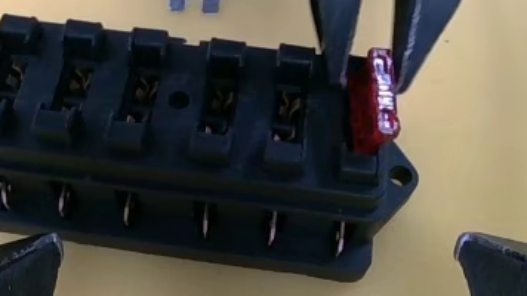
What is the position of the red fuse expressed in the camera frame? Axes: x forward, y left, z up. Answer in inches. 4.4, -1.3, 0.6
